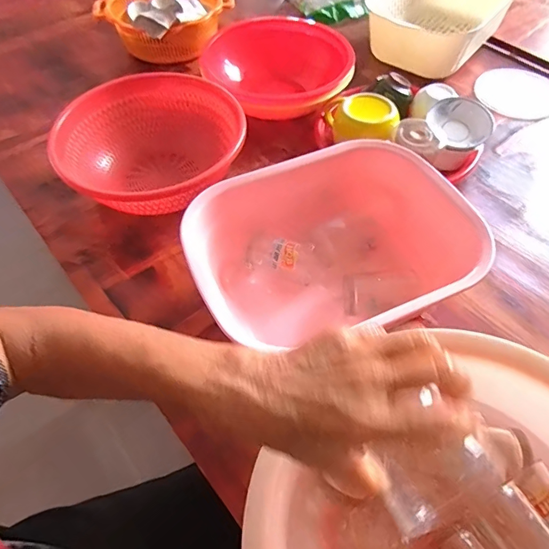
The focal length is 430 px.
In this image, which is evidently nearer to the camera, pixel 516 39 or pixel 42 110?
pixel 42 110

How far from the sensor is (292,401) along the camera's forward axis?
242mm

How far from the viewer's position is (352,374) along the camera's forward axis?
24.1 cm

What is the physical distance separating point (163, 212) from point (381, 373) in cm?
43.1

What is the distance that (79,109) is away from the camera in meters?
0.630

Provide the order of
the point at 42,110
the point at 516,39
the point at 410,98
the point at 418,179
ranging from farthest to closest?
1. the point at 516,39
2. the point at 42,110
3. the point at 410,98
4. the point at 418,179

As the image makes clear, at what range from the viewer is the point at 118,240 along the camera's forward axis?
0.598 m

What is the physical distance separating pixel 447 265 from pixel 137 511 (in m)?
0.488

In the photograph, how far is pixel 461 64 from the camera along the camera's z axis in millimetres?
792

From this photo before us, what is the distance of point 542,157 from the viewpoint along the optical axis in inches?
27.36

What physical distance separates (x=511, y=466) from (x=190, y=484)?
0.365 meters

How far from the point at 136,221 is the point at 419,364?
18.95 inches

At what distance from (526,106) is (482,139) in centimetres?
23.2

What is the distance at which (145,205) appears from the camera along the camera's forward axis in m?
0.549

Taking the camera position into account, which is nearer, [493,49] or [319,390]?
[319,390]

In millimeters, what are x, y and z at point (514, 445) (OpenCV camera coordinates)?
(216, 153, 386)

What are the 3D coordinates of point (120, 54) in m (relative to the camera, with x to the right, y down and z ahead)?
(-0.305, -0.435, 0.851)

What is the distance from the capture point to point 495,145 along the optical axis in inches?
27.85

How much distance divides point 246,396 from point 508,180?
59.7 centimetres

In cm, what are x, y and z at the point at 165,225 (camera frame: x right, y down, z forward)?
(-15.5, -7.0, 61.3)

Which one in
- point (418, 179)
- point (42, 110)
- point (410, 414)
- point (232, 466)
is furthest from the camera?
point (42, 110)

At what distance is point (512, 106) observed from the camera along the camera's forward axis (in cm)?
75.7

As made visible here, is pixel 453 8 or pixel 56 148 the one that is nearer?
pixel 56 148
